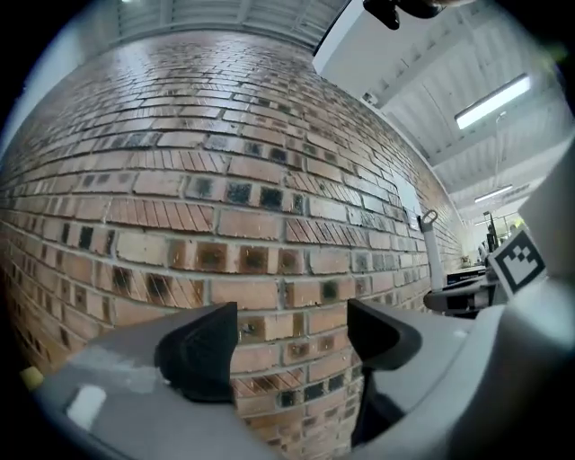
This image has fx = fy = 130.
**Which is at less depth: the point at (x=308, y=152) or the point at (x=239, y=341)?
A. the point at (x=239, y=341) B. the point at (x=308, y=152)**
A. the point at (x=239, y=341)

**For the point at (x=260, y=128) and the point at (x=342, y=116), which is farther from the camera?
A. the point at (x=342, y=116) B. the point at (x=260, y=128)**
A. the point at (x=342, y=116)

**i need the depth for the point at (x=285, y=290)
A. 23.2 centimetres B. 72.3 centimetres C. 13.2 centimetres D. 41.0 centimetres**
A. 23.2 centimetres

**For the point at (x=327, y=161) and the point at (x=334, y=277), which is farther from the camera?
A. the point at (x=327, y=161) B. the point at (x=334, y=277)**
A. the point at (x=327, y=161)

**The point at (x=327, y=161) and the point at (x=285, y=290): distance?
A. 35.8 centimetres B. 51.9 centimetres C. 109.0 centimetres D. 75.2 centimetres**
A. 35.8 centimetres

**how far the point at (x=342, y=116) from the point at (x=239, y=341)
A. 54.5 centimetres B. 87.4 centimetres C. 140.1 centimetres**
B. 87.4 centimetres

